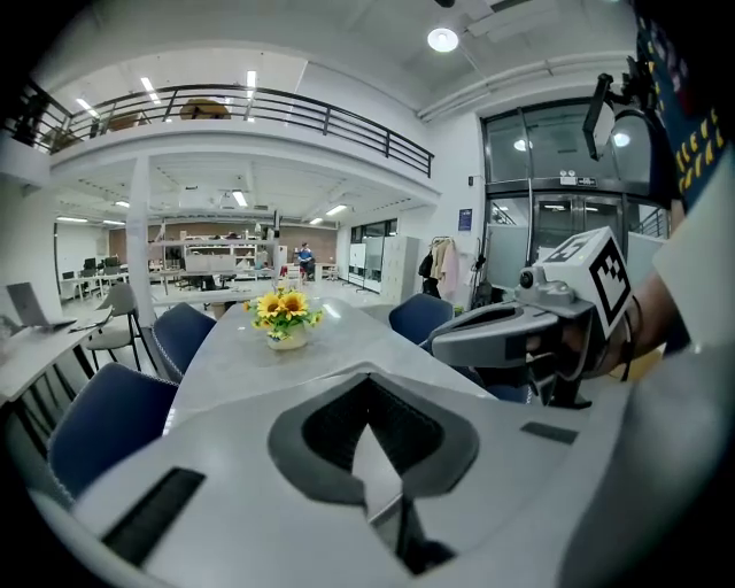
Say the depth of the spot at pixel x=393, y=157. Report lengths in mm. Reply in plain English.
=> Along the camera's viewing axis, the spot at pixel x=393, y=157 is 3090 millimeters out.
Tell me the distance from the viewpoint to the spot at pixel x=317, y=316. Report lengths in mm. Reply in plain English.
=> The spot at pixel x=317, y=316 appears at a camera distance of 534 millimeters.
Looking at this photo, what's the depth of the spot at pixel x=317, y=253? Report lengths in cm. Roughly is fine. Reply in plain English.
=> Seen from the camera, the spot at pixel x=317, y=253 lies at a depth of 636 centimeters.
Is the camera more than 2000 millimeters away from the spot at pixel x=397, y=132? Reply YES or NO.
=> YES
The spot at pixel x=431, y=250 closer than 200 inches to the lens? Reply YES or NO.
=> YES
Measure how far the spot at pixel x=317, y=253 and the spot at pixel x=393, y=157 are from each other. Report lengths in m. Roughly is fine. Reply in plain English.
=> Straight-line distance, the spot at pixel x=317, y=253 to the spot at pixel x=393, y=157: 4.29 meters.
